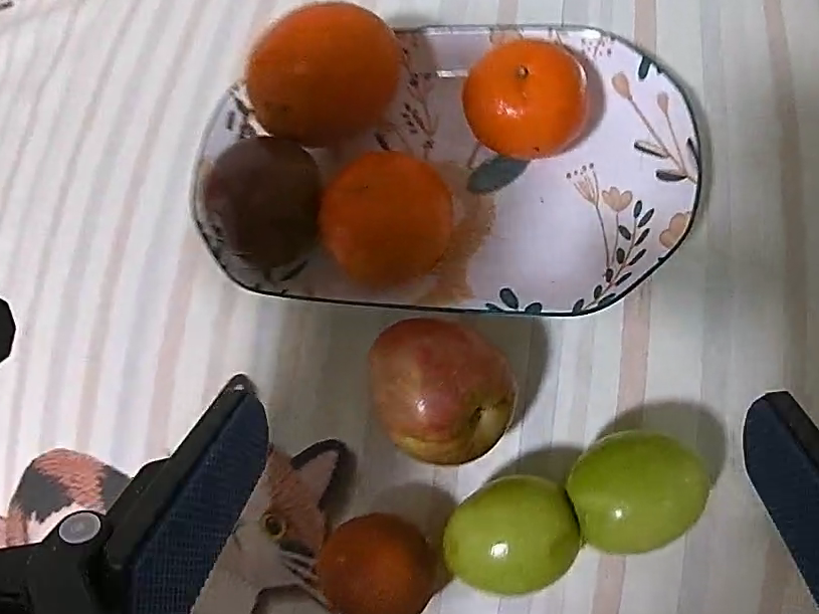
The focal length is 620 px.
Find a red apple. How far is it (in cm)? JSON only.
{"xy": [443, 387], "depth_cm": 23.8}
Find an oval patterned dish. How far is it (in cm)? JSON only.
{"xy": [566, 233], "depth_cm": 30.8}
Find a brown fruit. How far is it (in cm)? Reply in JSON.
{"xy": [264, 183], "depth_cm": 27.6}
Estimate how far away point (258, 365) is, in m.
0.315
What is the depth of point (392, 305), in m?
0.288
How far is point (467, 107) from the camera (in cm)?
30.3
